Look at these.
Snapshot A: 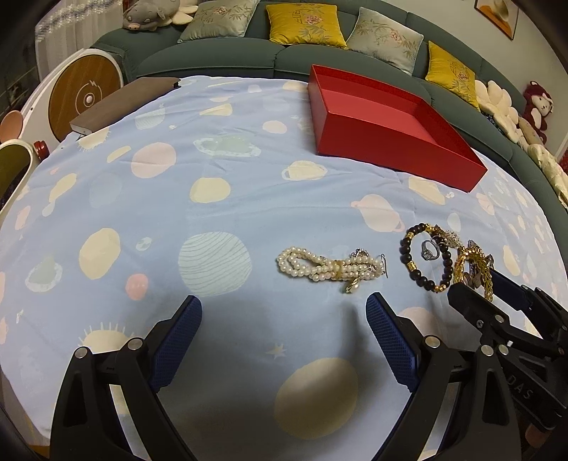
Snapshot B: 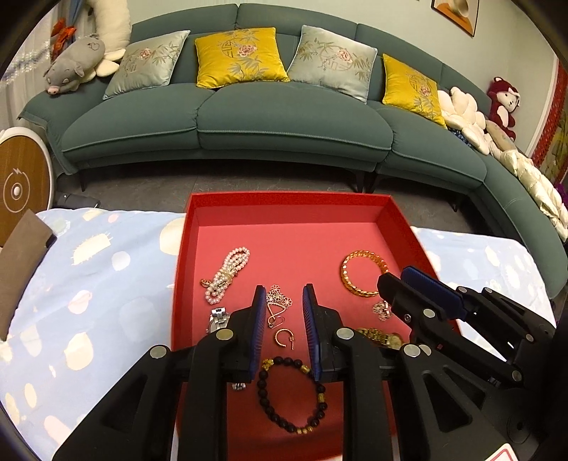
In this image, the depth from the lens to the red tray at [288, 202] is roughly 24.0 cm.
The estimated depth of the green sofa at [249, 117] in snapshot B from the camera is 62.3 cm.
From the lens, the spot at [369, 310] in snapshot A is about 11.1 cm away.
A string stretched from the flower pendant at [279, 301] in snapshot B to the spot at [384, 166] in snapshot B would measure 81.7 cm.
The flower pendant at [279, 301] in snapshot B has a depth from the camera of 20.1 cm.
